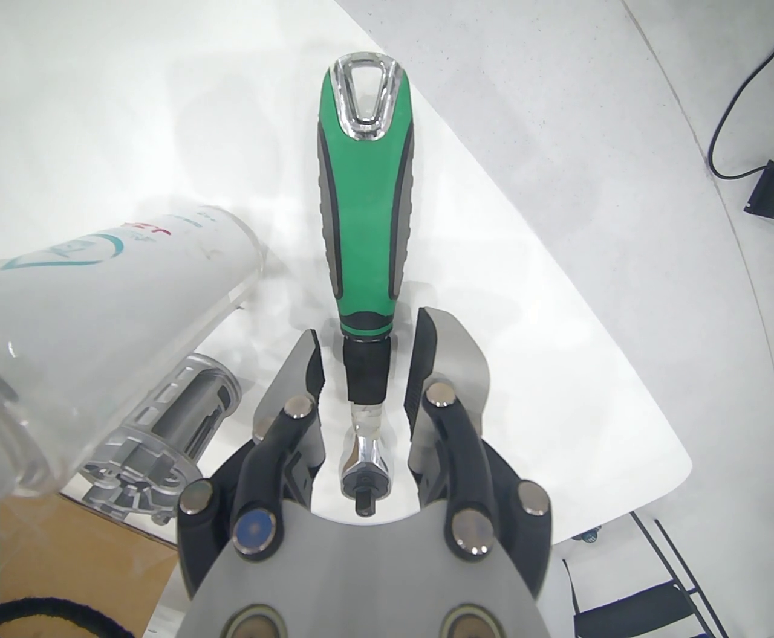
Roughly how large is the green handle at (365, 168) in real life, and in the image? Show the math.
Real size ≈ 8.7 cm
Endpoints: (365, 53), (365, 341)
Size in pixels = 341 - 53 = 288 px
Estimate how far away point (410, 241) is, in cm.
11.3
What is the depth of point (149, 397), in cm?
11.8
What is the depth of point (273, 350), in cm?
14.1
